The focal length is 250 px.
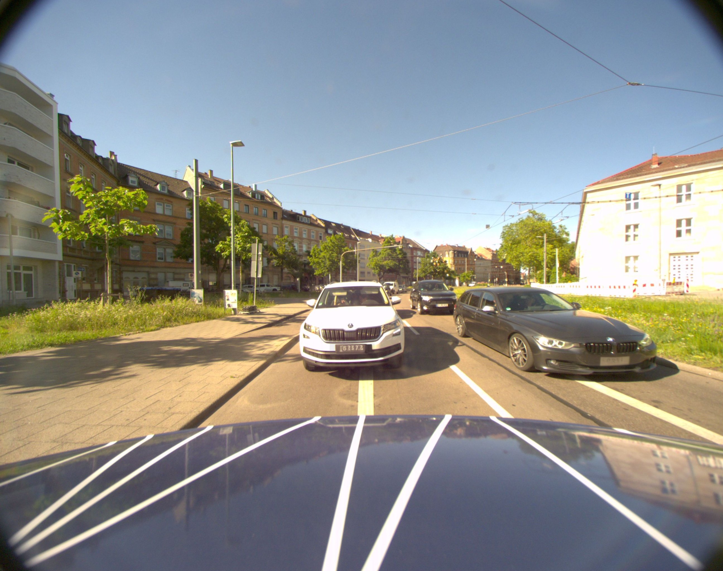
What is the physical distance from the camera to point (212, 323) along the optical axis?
34.1 ft

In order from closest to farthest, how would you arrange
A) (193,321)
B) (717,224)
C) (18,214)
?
1. (193,321)
2. (18,214)
3. (717,224)

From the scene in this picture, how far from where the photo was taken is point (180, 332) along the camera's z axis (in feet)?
28.0

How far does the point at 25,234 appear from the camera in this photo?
22.7m

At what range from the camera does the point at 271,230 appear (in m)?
54.1

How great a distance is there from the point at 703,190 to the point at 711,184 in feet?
2.17

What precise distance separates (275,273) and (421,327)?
50.3 metres

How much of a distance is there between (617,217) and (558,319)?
3626 cm

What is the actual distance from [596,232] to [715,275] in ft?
33.2

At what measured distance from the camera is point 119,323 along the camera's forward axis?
27.3 ft

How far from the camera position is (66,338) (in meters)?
7.17

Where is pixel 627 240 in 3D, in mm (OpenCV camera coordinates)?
(30133, -5409, 28957)

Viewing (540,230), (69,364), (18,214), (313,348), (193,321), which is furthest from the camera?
(540,230)

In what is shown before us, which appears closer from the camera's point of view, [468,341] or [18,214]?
[468,341]

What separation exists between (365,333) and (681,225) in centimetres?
4032

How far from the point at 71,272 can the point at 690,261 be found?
63035 millimetres

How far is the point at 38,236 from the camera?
898 inches

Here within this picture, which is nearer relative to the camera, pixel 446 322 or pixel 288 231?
pixel 446 322

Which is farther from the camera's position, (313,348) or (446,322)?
(446,322)

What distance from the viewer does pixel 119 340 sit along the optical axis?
6977mm

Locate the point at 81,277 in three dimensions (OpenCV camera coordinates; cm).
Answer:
(-2696, -103, 2428)

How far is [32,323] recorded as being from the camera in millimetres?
7710

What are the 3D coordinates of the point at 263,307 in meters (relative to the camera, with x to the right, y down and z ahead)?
(-6.88, 1.30, 17.50)
